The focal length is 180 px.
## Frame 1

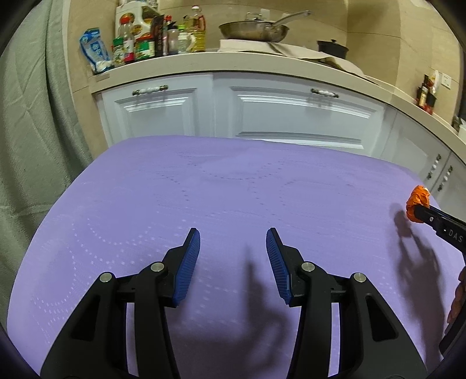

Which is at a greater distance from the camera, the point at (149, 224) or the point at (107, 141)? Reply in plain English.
Ranking the point at (149, 224) and the point at (107, 141) by depth, the farther comes out as the point at (107, 141).
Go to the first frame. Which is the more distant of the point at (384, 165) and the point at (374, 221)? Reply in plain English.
Between the point at (384, 165) and the point at (374, 221), the greater distance from the camera belongs to the point at (384, 165).
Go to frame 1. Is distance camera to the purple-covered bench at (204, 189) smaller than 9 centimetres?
nope
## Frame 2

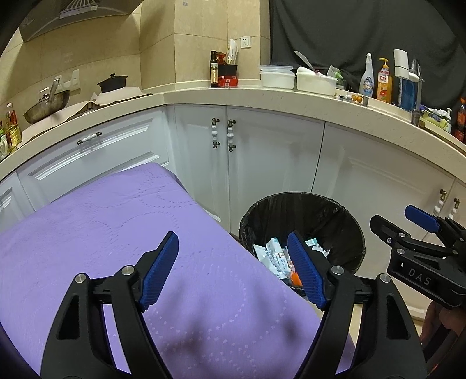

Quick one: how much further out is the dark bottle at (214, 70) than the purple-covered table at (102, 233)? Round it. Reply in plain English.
How much farther the dark bottle at (214, 70) is than the purple-covered table at (102, 233) from the camera: 66 centimetres.
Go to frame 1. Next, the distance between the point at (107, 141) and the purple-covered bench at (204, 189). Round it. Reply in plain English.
Between the point at (107, 141) and the purple-covered bench at (204, 189), the distance is 58 centimetres.
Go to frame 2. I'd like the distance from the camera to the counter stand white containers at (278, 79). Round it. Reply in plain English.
The camera sees the counter stand white containers at (278, 79) at a depth of 71 centimetres.
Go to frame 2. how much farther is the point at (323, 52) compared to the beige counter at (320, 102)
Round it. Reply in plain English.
The depth of the point at (323, 52) exceeds that of the beige counter at (320, 102) by 33 centimetres.
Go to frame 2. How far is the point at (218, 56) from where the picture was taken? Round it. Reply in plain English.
The point at (218, 56) appears at a camera distance of 87 centimetres.
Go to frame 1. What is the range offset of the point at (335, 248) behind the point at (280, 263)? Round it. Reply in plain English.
From the viewpoint, the point at (335, 248) is farther than the point at (280, 263) by approximately 8 centimetres.
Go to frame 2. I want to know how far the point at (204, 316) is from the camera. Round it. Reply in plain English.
Relative to the camera, the point at (204, 316) sits at a depth of 15 centimetres.
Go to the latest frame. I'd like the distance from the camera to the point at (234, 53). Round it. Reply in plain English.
In camera coordinates, the point at (234, 53) has a depth of 93 centimetres.
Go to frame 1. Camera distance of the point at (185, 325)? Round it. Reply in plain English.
From where the picture was taken, the point at (185, 325) is about 11 centimetres away.
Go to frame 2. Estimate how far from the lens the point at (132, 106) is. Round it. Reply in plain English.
By my estimate, the point at (132, 106) is 65 centimetres from the camera.
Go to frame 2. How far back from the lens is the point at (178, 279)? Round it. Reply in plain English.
Measured from the camera, the point at (178, 279) is 18 centimetres away.
